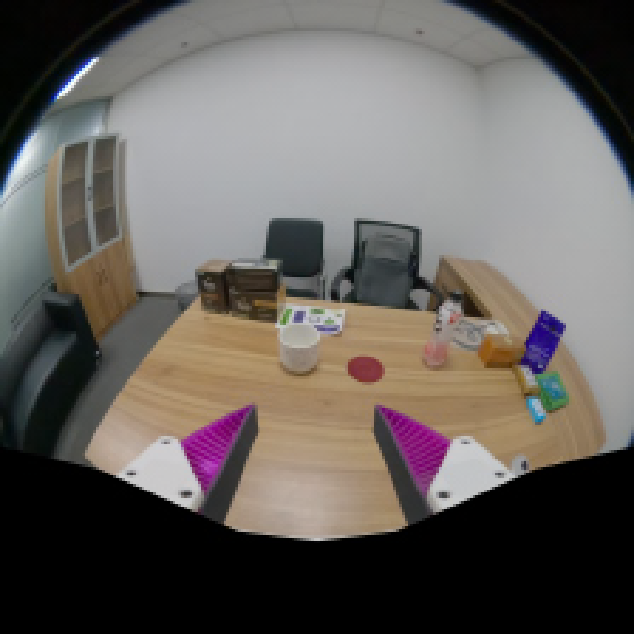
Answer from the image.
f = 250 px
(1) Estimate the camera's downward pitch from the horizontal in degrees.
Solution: about 34°
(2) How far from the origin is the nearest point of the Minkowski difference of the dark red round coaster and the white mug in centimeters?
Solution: about 8 centimetres
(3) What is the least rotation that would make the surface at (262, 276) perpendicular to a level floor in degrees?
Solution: about 4°
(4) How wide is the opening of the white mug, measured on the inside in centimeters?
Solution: about 8 centimetres
